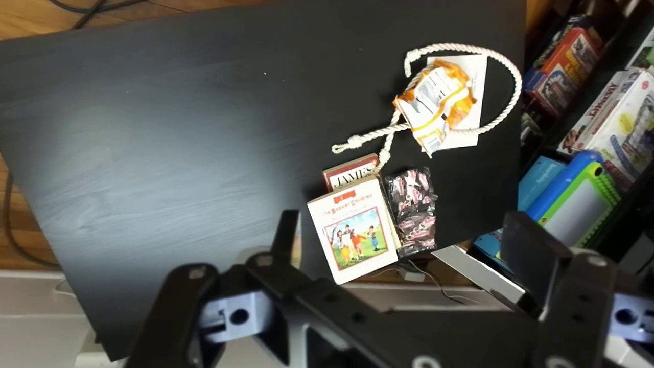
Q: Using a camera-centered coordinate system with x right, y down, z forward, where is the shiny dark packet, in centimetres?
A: 16.0, 1.4, 73.8
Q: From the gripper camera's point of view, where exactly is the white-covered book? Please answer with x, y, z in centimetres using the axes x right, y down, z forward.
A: 5.3, 9.4, 71.2
